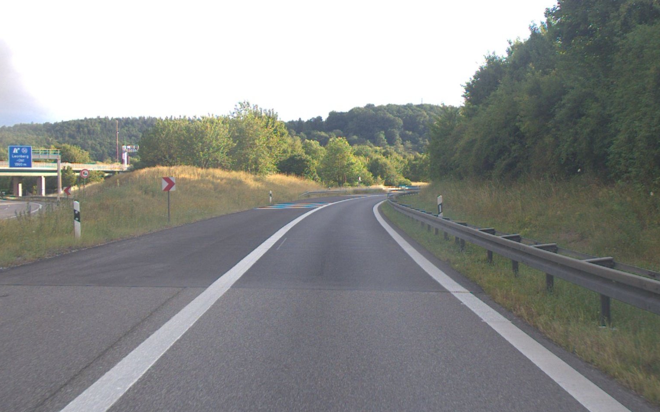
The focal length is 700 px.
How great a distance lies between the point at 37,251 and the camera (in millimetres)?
14515

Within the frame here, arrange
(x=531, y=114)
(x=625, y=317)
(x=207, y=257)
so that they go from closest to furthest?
1. (x=625, y=317)
2. (x=207, y=257)
3. (x=531, y=114)

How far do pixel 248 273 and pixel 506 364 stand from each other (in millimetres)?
6734

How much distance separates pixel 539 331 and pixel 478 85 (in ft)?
160

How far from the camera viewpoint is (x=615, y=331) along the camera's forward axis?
708cm

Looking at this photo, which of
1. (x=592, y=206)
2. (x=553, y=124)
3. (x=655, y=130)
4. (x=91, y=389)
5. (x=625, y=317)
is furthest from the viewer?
(x=553, y=124)

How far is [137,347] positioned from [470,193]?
96.9 ft

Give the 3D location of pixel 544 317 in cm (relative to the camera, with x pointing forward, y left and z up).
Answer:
(788, -243, -120)

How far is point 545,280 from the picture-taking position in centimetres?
1088

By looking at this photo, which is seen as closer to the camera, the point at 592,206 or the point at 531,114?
the point at 592,206

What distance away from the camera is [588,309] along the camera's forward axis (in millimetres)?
8641

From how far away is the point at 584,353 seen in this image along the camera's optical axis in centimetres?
641

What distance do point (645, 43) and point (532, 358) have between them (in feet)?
45.7

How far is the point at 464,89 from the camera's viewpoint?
2142 inches

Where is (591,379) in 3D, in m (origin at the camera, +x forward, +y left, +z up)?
(5.64, -2.11, -1.34)

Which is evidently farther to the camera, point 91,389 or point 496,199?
point 496,199

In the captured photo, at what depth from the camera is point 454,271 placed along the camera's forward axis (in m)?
12.9

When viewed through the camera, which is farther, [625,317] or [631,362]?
[625,317]

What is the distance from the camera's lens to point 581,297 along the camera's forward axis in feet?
28.7

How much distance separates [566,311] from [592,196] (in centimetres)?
1211

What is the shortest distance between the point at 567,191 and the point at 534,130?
19.1ft

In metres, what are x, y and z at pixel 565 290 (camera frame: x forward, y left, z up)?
(10.25, -3.47, -1.18)

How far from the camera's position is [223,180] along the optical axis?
56744mm
